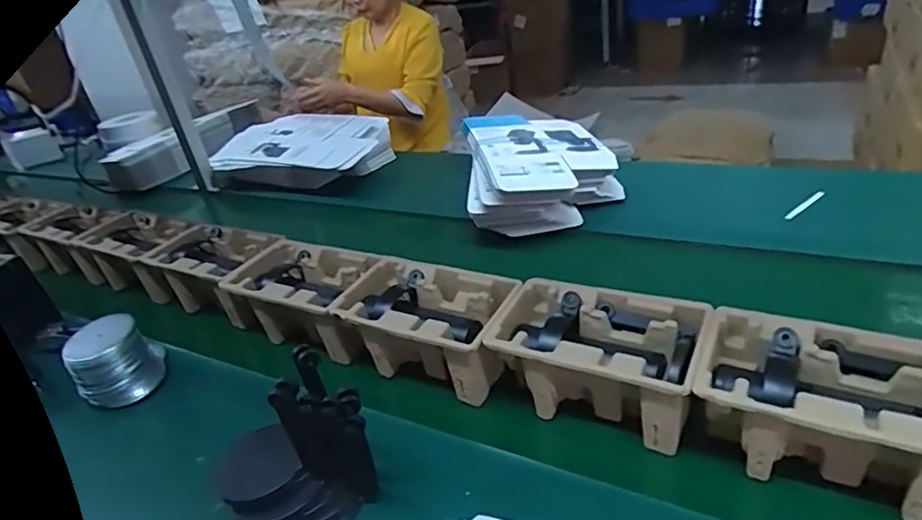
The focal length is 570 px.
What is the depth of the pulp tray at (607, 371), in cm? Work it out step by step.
Edges: (485, 332), (692, 379)
Actual span: about 24.8 cm
Span in pixels = sqrt((692 - 485)^2 + (379 - 332)^2) = 212 px
Depth = focal length * actual span / span in pixels = 570 * 24.8 / 212 = 66.7 cm
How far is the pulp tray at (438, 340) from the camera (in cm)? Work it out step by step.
Edges: (333, 311), (520, 283)
Actual span: about 25.3 cm
Span in pixels = sqrt((520 - 333)^2 + (311 - 283)^2) = 189 px
Depth = focal length * actual span / span in pixels = 570 * 25.3 / 189 = 76.3 cm
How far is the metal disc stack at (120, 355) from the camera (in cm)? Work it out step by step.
Edges: (76, 390), (164, 346)
Actual span: about 14.0 cm
Span in pixels = sqrt((164 - 76)^2 + (390 - 346)^2) = 98 px
Depth = focal length * actual span / span in pixels = 570 * 14.0 / 98 = 81.4 cm
